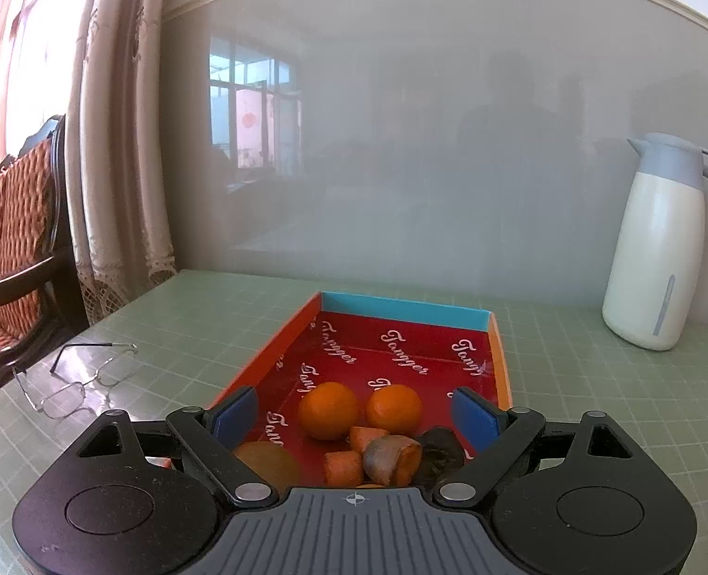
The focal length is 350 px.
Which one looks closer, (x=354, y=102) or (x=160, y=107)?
(x=354, y=102)

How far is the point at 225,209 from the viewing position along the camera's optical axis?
0.582m

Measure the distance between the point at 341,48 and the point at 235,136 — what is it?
0.228 m

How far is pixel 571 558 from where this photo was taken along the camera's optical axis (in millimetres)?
34

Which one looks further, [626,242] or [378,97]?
[378,97]

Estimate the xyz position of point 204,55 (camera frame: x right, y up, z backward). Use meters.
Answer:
(-0.272, 0.429, -0.492)

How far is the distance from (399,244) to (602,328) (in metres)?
0.320

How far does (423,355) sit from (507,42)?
1.445 feet

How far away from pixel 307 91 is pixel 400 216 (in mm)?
244

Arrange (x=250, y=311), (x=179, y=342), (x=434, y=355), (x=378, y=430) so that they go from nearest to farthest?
1. (x=378, y=430)
2. (x=434, y=355)
3. (x=179, y=342)
4. (x=250, y=311)

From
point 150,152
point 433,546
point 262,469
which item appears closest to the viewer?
point 433,546

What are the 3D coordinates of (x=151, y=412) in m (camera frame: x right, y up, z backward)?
(-0.174, -0.104, -0.250)

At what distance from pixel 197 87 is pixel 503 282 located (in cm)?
62.3

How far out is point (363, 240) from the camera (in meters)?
0.530

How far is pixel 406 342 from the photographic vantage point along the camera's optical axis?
13.19 inches

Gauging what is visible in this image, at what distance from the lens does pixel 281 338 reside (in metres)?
0.268

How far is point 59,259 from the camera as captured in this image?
528mm

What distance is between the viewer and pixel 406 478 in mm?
166

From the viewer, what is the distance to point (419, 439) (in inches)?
7.71

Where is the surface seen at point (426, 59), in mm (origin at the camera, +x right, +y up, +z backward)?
(101, 325, -411)

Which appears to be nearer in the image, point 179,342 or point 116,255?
point 179,342

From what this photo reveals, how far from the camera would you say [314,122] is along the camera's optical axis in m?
0.490

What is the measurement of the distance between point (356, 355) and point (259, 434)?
135 mm
